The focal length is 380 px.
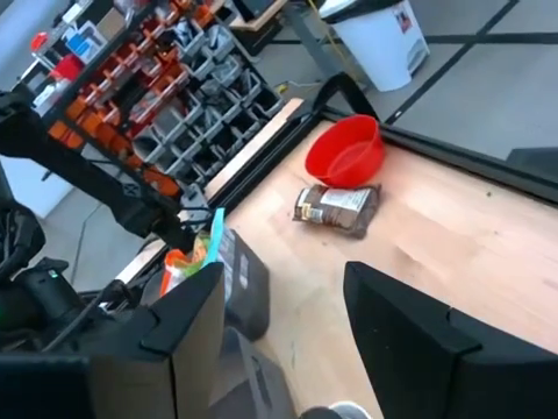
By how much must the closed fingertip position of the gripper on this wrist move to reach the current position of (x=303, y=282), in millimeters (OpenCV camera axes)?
(30, 75, 384)

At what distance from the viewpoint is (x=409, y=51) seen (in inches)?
84.72

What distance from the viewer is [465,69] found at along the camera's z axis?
1.98m

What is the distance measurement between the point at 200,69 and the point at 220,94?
20.8 cm

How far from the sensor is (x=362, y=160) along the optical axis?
513 millimetres

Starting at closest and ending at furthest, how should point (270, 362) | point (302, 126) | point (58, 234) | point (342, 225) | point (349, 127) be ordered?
1. point (270, 362)
2. point (342, 225)
3. point (349, 127)
4. point (302, 126)
5. point (58, 234)

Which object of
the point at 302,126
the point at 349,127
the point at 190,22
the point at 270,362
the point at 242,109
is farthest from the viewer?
the point at 242,109

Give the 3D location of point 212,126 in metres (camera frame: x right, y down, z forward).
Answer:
(-0.411, -0.505, 2.263)

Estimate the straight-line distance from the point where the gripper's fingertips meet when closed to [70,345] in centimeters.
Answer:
30.1

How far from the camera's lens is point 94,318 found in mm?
348

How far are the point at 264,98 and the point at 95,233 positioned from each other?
9.386ft

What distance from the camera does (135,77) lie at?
211.0 centimetres

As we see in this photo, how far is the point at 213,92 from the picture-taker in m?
2.28

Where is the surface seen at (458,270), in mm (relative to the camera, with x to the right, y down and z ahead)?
(171, 59, 374)

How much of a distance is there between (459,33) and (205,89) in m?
1.50

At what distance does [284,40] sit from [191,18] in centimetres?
256.7

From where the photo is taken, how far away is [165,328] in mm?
64

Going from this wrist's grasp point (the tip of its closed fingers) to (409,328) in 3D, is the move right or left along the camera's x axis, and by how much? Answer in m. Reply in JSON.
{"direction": "right", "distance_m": 0.023}

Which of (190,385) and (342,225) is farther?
(342,225)

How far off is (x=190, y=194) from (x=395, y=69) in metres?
1.74

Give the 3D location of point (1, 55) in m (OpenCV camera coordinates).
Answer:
(-3.308, -1.841, 4.182)

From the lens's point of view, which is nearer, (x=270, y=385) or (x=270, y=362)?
(x=270, y=385)

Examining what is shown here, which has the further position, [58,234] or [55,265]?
[58,234]

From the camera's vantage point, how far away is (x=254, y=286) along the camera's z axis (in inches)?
19.31

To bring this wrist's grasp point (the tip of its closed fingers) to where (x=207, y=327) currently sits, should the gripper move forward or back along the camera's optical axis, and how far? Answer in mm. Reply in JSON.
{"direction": "back", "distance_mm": 31}

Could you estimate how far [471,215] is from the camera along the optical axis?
404 mm

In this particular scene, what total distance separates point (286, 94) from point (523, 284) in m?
3.11
